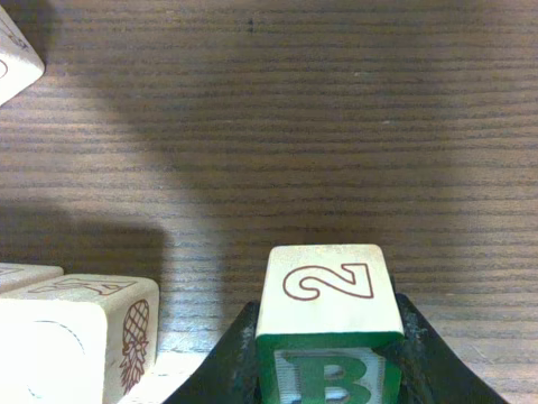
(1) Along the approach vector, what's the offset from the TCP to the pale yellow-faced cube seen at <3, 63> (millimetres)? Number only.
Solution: 35
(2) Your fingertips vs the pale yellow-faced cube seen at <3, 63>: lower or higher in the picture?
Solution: lower
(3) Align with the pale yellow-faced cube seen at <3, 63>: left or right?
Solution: left
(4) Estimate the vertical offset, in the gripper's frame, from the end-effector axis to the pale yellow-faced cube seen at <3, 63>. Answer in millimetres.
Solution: up by 64
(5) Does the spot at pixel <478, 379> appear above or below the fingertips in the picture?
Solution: below
